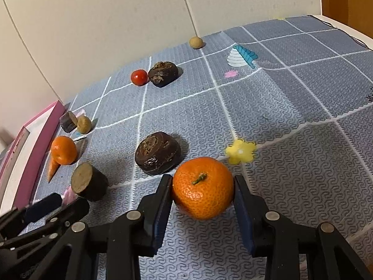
What's the camera's distance to the mandarin located at (202, 187)? Report lengths in centimetres. Number only. 10
What's the actual width across the mandarin located at (202, 187)? Report lengths in centimetres. Number only. 4
